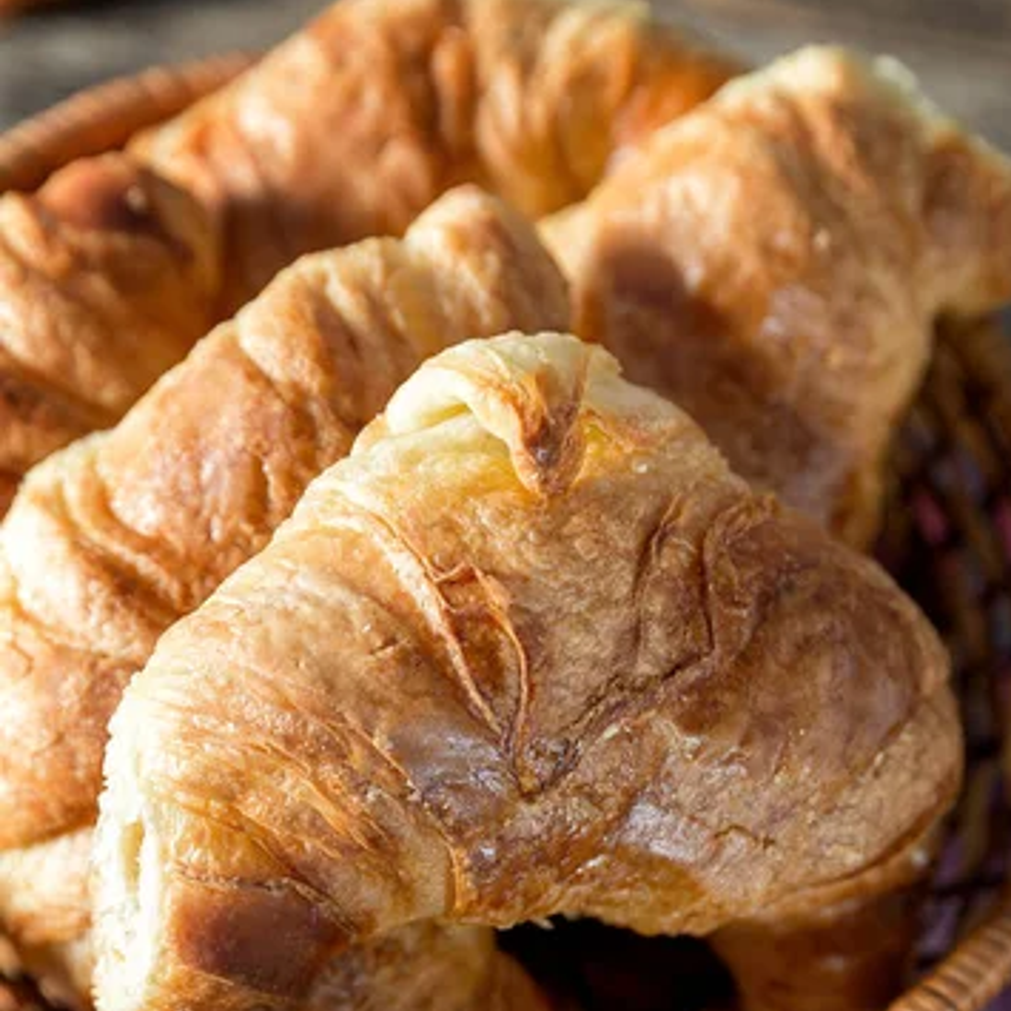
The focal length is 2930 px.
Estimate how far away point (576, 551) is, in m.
0.40
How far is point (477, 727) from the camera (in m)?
0.39
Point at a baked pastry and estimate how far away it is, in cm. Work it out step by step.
Location: (496, 730)
Edges: (103, 952), (847, 551)
Size in the image = sqrt((847 - 103)**2 + (952 - 551)**2) = 845 px
Actual size ~ 11.5 cm
Distance = focal length * actual size / size in the image = 2930 * 11.5 / 845 = 39.9 cm
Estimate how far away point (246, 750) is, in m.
0.39
